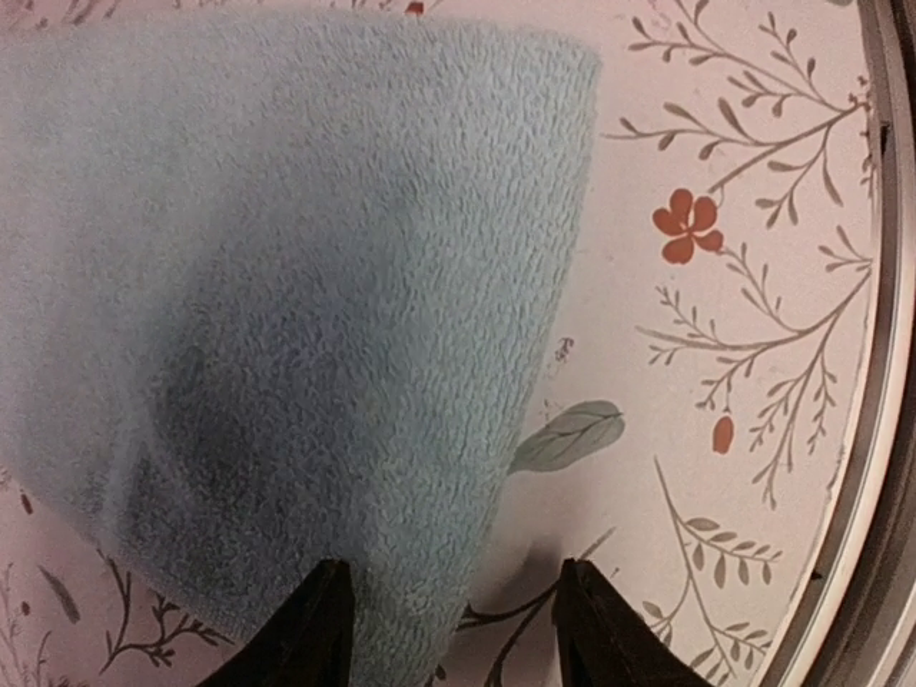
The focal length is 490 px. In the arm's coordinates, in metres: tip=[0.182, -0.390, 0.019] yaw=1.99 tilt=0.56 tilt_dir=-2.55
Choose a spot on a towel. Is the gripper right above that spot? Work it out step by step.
Towel: pixel (288, 225)
Spot straight below the gripper: (456, 579)
Error right in the image ~ -0.035 m
Error up in the image ~ 0.076 m
Image right, in the arm's axes = (cos(yaw), sin(yaw)) = (cos(1.99), sin(1.99)) = (-0.407, 0.913)
Image up, in the arm's axes = (-sin(yaw), cos(yaw)) = (-0.913, -0.407)
Move = error right * image right + error up * image up = -0.035 * (-0.407, 0.913) + 0.076 * (-0.913, -0.407) = (-0.055, -0.063) m
Goal = tip + move = (0.182, -0.390) + (-0.055, -0.063) = (0.127, -0.453) m
Length of the move = sqrt((-0.055)**2 + (-0.063)**2) = 0.084 m
Lined up (within 0.02 m)? 0.084 >= 0.02, so no
